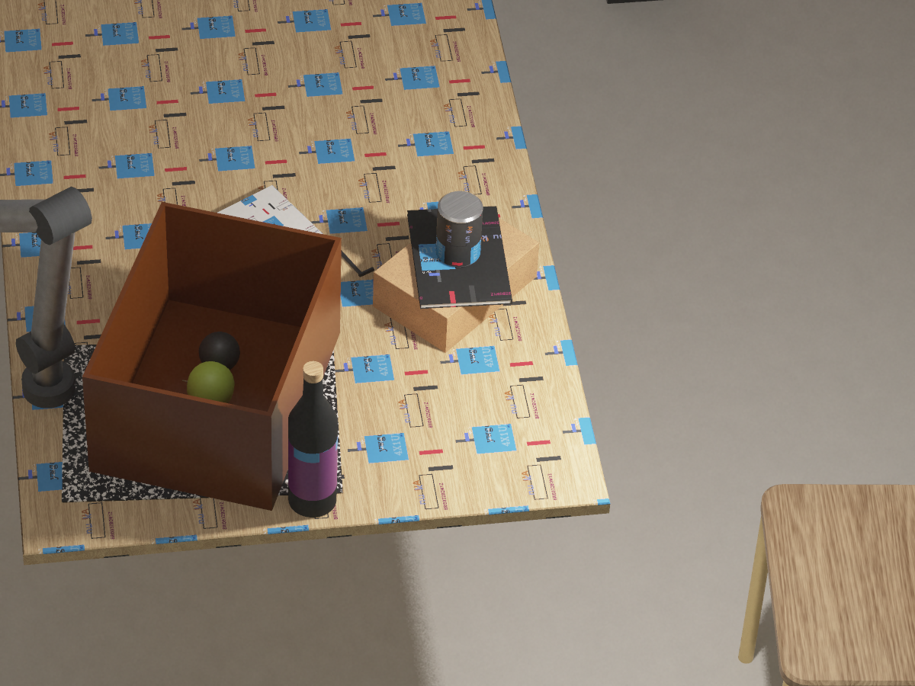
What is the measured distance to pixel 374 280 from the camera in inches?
207.01

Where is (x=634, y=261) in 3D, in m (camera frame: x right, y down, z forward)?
(0.364, -0.167, 6.580)

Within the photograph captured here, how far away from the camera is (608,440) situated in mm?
6236

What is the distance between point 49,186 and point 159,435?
728mm

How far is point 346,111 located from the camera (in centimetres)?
563.1

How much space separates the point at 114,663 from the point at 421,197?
1.059m

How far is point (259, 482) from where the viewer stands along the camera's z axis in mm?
4945

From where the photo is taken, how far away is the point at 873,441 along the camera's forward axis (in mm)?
6260

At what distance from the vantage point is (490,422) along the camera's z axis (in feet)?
16.846

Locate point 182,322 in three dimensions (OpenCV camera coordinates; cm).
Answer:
(-45.3, -3.5, 525.6)

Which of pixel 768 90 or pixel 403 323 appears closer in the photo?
pixel 403 323

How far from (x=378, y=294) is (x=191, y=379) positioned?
37.7 centimetres

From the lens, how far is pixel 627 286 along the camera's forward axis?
6.530 meters

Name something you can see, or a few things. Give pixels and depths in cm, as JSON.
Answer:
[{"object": "book", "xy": [459, 280], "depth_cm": 522.3}, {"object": "bottle", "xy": [313, 448], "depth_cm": 486.2}]

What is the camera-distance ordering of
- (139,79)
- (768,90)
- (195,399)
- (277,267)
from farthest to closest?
(768,90)
(139,79)
(277,267)
(195,399)

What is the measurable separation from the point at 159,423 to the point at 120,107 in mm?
904

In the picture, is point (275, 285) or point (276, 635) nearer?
point (275, 285)

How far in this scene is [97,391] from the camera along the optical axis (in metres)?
4.884
